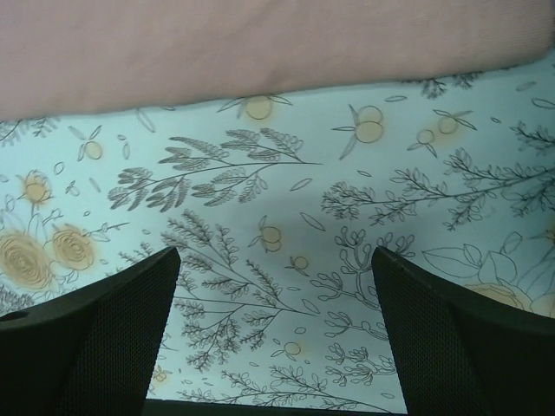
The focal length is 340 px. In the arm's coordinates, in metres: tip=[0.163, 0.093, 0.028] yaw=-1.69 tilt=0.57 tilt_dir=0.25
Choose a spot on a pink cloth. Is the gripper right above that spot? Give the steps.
Pink cloth: at (75, 55)
Spot straight below the gripper: (283, 239)
Error right in the picture ≈ -0.098 m
Error up in the picture ≈ 0.084 m
Picture right, in the arm's axes = (cos(yaw), sin(yaw)) = (cos(-1.69), sin(-1.69)) = (-0.119, -0.993)
Picture up, in the arm's axes = (-sin(yaw), cos(yaw)) = (0.993, -0.119)
Move = error right × picture right + error up × picture up = -0.098 × (-0.119, -0.993) + 0.084 × (0.993, -0.119) = (0.095, 0.087) m
Target = tip + move = (0.163, 0.093) + (0.095, 0.087) = (0.258, 0.180) m
Distance to move = √(0.095² + 0.087²) = 0.129 m
Lined up (within 0.02 m)? 0.129 ≥ 0.02, so no
